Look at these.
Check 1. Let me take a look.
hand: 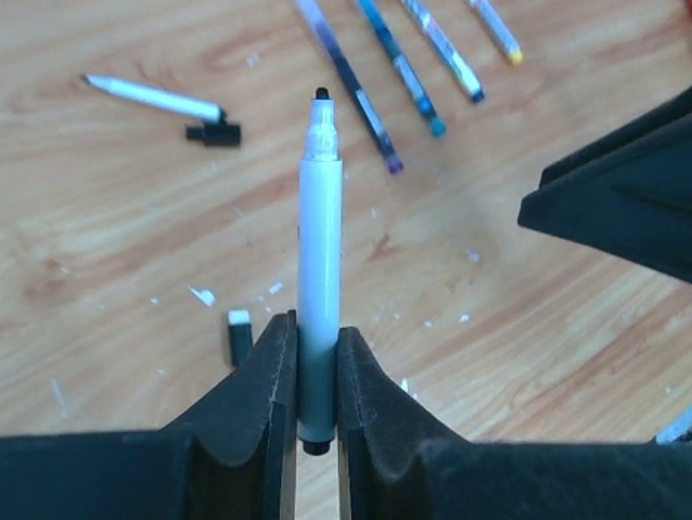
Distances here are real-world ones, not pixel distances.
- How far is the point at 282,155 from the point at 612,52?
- 29.6 cm
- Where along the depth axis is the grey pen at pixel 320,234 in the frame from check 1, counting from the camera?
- 13.2 cm
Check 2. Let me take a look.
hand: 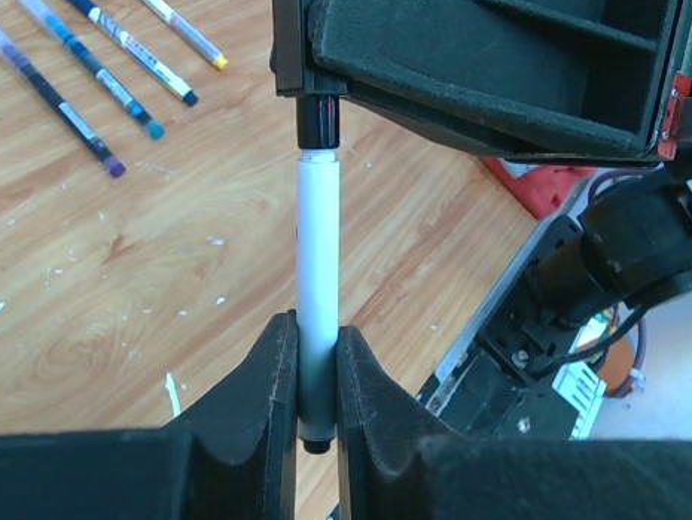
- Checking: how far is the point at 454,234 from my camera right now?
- 49.9 cm
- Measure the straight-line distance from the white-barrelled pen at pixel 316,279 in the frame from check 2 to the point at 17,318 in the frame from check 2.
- 25.0 cm
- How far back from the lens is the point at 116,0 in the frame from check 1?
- 35.8 cm
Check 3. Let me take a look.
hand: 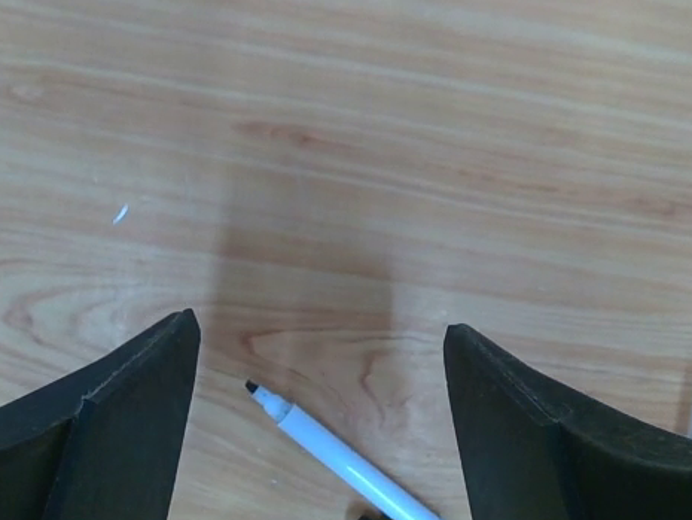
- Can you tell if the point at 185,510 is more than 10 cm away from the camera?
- yes
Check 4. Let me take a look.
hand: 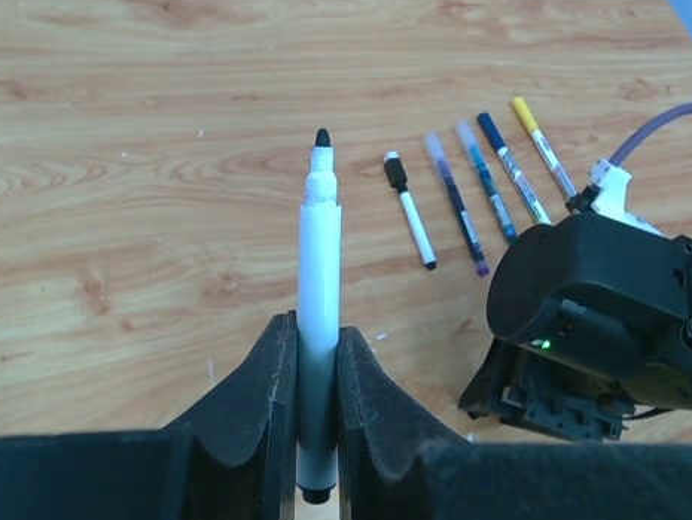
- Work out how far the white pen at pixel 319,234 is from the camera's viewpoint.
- 12.4 cm
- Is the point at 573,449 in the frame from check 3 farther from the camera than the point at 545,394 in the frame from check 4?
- no
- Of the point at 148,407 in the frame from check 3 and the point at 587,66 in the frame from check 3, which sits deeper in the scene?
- the point at 587,66 in the frame from check 3
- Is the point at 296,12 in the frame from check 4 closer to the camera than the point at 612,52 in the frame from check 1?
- no
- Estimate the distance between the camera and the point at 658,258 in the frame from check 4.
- 25.0 cm
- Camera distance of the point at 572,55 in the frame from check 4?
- 68.2 cm
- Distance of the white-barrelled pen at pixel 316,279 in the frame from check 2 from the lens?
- 12.4 cm
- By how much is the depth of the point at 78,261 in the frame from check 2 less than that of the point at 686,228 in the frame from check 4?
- 28.2 cm
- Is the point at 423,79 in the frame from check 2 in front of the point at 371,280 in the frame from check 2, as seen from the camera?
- yes
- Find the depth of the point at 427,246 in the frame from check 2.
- 47.7 cm
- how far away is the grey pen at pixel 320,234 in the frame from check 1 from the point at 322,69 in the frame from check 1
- 28.8 cm
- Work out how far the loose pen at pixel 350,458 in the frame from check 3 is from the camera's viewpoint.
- 19.0 cm
